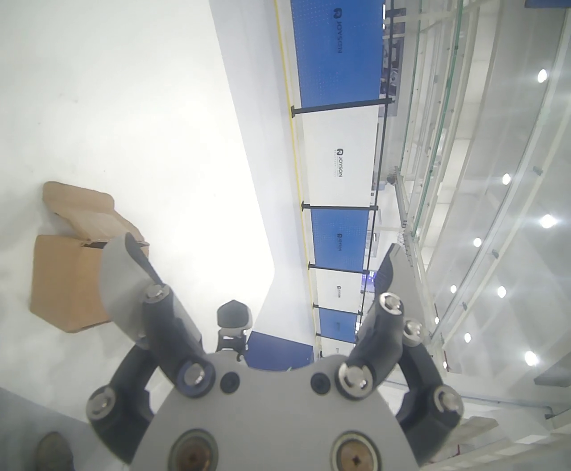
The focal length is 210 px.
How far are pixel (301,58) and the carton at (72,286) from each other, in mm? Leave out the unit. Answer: 3172
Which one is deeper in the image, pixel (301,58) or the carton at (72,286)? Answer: pixel (301,58)
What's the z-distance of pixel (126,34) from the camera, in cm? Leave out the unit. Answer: 26.6
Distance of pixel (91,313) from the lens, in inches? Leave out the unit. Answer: 7.8
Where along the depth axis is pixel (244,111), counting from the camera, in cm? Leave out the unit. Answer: 181.4
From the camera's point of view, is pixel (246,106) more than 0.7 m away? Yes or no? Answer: Yes.
